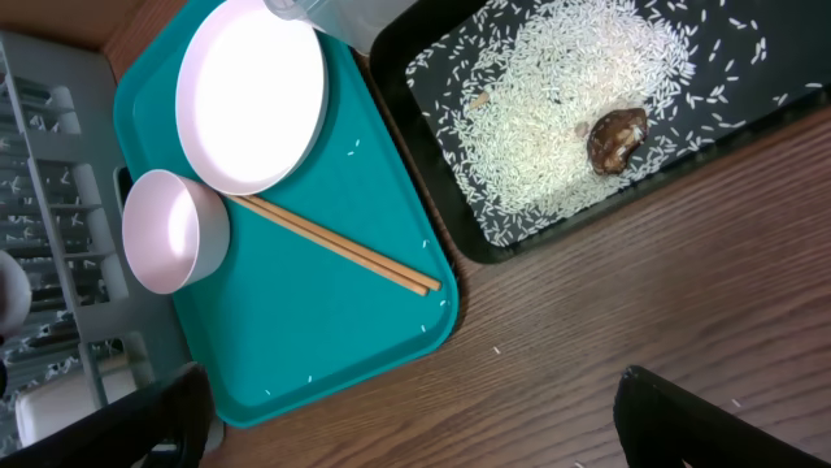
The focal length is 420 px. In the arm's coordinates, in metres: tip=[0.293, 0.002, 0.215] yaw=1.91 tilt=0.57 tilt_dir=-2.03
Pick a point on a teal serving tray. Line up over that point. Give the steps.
Teal serving tray: at (301, 324)
Going straight down, the gripper lands at: (543, 273)
Gap right in the picture: about -0.215 m
Gap up in the picture: about -0.060 m
Picture right, in the arm's axes = (cos(yaw), sin(yaw)) = (cos(1.91), sin(1.91)) = (-0.333, 0.943)
Picture up, in the arm's axes = (-sin(yaw), cos(yaw)) = (-0.943, -0.333)
Move = gap right * picture right + gap up * picture up = -0.215 * (-0.333, 0.943) + (-0.060) * (-0.943, -0.333) = (0.128, -0.183) m
Target = tip + move = (0.293, 0.002) + (0.128, -0.183) = (0.421, -0.181) m
Length of the move = sqrt(0.128^2 + (-0.183)^2) = 0.223 m
Lined up already (within 0.02 m)? 0.223 >= 0.02, so no
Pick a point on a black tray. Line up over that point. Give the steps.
Black tray: at (792, 24)
Going straight down, the gripper lands at: (543, 273)
Gap right in the picture: about 0.134 m
Gap up in the picture: about 0.147 m
Picture right, in the arm's axes = (cos(yaw), sin(yaw)) = (cos(1.91), sin(1.91)) = (-0.333, 0.943)
Picture up, in the arm's axes = (-sin(yaw), cos(yaw)) = (-0.943, -0.333)
Move = gap right * picture right + gap up * picture up = 0.134 * (-0.333, 0.943) + 0.147 * (-0.943, -0.333) = (-0.183, 0.077) m
Target = tip + move = (0.293, 0.002) + (-0.183, 0.077) = (0.110, 0.079) m
Length of the move = sqrt((-0.183)^2 + 0.077^2) = 0.199 m
Lined up already (within 0.02 m)? 0.199 >= 0.02, so no
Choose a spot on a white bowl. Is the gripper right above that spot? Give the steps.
White bowl: at (174, 226)
Going straight down, the gripper lands at: (543, 273)
Gap right in the picture: about -0.375 m
Gap up in the picture: about 0.028 m
Picture right, in the arm's axes = (cos(yaw), sin(yaw)) = (cos(1.91), sin(1.91)) = (-0.333, 0.943)
Picture up, in the arm's axes = (-sin(yaw), cos(yaw)) = (-0.943, -0.333)
Move = gap right * picture right + gap up * picture up = -0.375 * (-0.333, 0.943) + 0.028 * (-0.943, -0.333) = (0.098, -0.363) m
Target = tip + move = (0.293, 0.002) + (0.098, -0.363) = (0.391, -0.361) m
Length of the move = sqrt(0.098^2 + (-0.363)^2) = 0.376 m
Lined up (within 0.02 m)? 0.376 >= 0.02, so no
